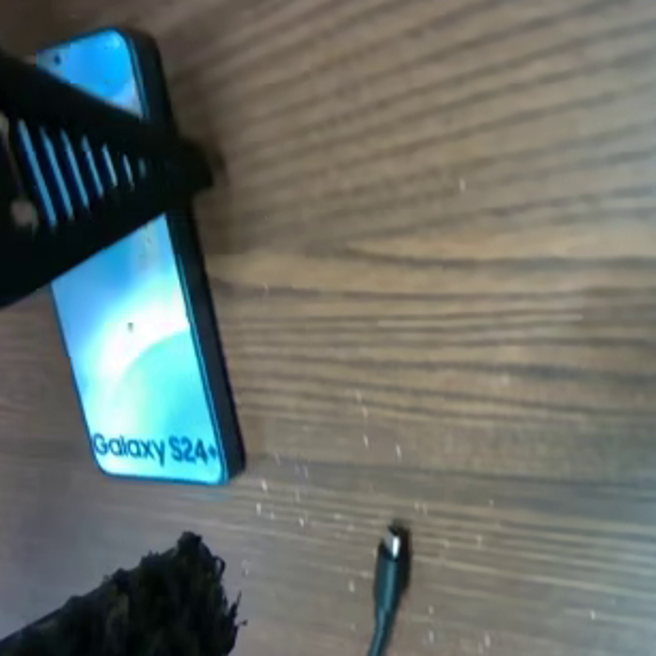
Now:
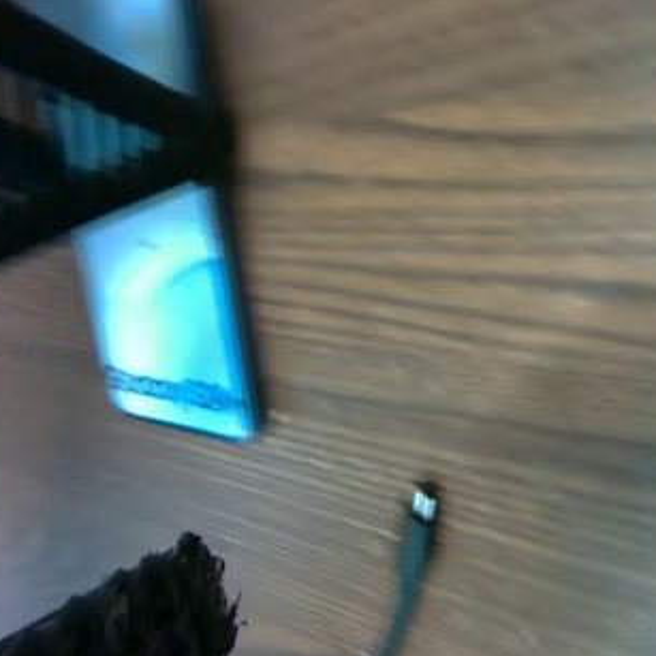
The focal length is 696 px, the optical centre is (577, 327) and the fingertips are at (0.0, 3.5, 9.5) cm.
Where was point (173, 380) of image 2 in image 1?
[153, 439]
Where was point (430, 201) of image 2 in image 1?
[386, 309]
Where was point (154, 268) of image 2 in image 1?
[137, 345]
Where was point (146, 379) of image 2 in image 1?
[128, 441]
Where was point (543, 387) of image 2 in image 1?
[485, 445]
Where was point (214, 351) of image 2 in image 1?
[193, 407]
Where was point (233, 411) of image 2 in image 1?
[210, 460]
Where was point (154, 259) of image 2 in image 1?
[137, 338]
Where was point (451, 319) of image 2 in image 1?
[407, 397]
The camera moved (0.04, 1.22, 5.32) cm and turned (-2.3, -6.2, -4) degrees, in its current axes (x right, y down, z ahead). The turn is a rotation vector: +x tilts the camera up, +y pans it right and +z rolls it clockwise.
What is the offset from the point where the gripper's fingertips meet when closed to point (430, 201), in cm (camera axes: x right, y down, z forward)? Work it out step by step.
In image 1: (386, 309)
Lens distortion: small
Corrected for the turn = (386, 309) rotated by (2.3, 6.2, 4) degrees = (467, 271)
Shift in y = 271 − 201 = 70 px
Pixels from centre = 271 − 327 = -56 px
Depth = (focal length × move down − pixels from centre × move ahead) / shift = (696 × 1.22 − (-56) × 5.32) / 70 = (849.12 − (-297.92)) / 70 = 1147.04 / 70 = 16.4 cm
Right of the camera = (x − centre x) × depth / focal length = (430 − 577) × 16.4 / 696 = -3.5 cm
Down from the camera = (y − centre y) × depth / focal length = (201 − 327) × 16.4 / 696 = -3.0 cm
From the fingertips = (right, down, depth) − fingertips = (-3.5, -3.0, 16.4) − (0.0, 3.5, 9.5) = (-3.5, -6.5, 6.9) cm
Is that point where the fingertips would close? no
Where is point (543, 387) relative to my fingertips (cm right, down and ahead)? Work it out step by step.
In image 1: (485, 445)
Lens distortion: small
Corrected for the turn = (485, 445) rotated by (2.3, 6.2, 4) degrees = (554, 412)
Shift in y = 412 − 387 = 25 px
Pixels from centre = 412 − 327 = 85 px
Depth = (focal length × move down − pixels from centre × move ahead) / shift = (696 × 1.22 − 85 × 5.32) / 25 = (849.12 − 452.2) / 25 = 396.92 / 25 = 15.9 cm
Right of the camera = (x − centre x) × depth / focal length = (543 − 577) × 15.9 / 696 = -0.8 cm
Down from the camera = (y − centre y) × depth / focal length = (387 − 327) × 15.9 / 696 = 1.4 cm
From the fingertips = (right, down, depth) − fingertips = (-0.8, 1.4, 15.9) − (0.0, 3.5, 9.5) = (-0.8, -2.1, 6.4) cm
Is that point where the fingertips would close? no
